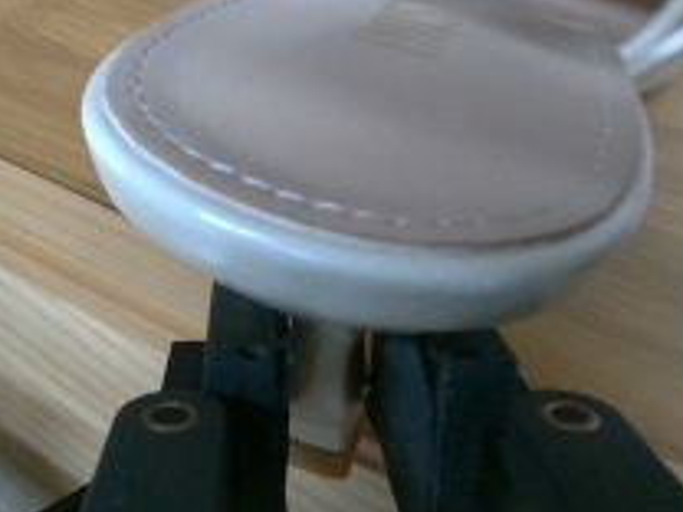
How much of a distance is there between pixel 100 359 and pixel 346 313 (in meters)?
0.077

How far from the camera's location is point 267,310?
85 mm

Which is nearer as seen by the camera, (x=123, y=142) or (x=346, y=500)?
(x=123, y=142)

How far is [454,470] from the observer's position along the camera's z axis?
7.9 centimetres

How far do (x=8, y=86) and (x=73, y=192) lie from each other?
0.154 ft

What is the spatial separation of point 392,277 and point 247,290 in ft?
0.051

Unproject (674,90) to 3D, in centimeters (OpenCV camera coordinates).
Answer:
(7.9, -4.0, 17.9)

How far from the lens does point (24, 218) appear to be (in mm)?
145

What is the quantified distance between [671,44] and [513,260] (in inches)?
5.25

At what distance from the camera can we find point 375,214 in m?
0.077

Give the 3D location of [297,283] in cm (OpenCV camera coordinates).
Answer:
(-0.5, 0.3, 7.4)

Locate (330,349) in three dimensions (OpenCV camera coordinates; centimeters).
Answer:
(-0.2, 1.2, 9.0)

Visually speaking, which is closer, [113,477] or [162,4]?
[113,477]

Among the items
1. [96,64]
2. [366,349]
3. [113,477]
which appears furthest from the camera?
[96,64]

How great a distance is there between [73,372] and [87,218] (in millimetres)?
33

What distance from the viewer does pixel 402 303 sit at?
75 mm

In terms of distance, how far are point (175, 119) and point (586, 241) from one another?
0.160 feet

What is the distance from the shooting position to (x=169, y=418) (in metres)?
0.071

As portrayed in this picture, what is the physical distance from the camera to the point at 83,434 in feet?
0.412

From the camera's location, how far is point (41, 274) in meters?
0.141

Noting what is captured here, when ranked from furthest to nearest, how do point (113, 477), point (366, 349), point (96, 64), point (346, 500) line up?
point (96, 64)
point (346, 500)
point (366, 349)
point (113, 477)

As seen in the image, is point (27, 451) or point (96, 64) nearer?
point (27, 451)

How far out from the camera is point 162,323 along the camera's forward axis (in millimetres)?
134
